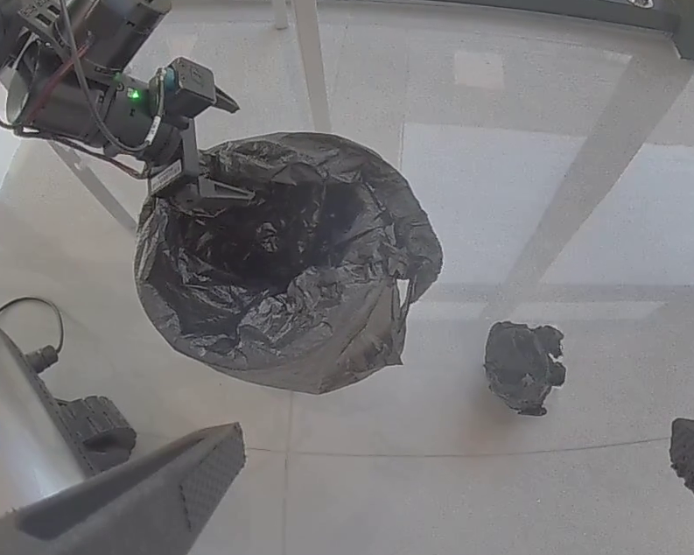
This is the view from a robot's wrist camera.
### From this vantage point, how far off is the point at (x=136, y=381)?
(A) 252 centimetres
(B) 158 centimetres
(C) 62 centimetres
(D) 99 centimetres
C

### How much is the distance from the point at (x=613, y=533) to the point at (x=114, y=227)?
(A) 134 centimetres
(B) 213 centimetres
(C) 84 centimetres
C

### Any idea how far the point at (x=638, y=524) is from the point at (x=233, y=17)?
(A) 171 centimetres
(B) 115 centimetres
B

